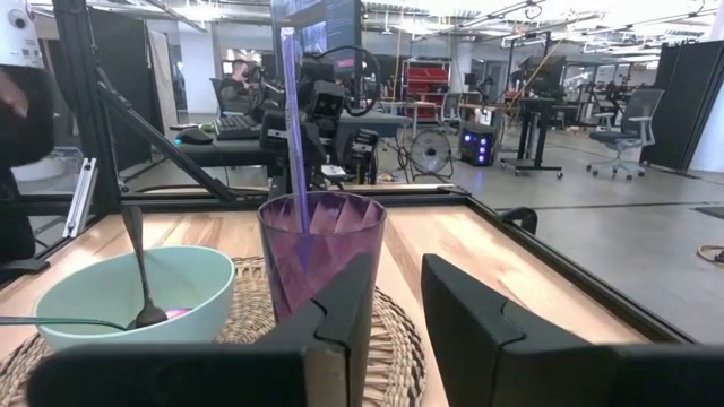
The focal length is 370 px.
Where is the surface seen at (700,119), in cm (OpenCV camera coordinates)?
(438.6, -113.1, 466.5)

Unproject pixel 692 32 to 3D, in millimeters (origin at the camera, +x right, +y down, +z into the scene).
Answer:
(4720, -2486, 5151)

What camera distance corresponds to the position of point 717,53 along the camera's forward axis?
447.7 centimetres

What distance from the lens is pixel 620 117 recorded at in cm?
538.5

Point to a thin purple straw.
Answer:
(292, 124)

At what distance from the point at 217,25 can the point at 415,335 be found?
5504mm

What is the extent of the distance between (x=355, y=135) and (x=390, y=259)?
0.699 feet

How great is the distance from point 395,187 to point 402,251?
0.334 metres

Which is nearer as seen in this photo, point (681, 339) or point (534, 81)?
point (681, 339)

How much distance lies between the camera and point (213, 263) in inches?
14.63

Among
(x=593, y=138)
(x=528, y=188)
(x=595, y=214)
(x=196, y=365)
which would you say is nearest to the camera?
(x=196, y=365)

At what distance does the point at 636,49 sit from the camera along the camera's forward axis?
17.528 ft

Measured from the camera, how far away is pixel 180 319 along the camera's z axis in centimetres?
26.6

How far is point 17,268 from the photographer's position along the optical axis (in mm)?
474

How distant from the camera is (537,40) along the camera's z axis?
5.331 m

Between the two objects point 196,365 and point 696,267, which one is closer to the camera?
point 196,365

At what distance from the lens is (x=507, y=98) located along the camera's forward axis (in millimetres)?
5115

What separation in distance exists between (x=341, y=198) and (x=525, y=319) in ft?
0.761
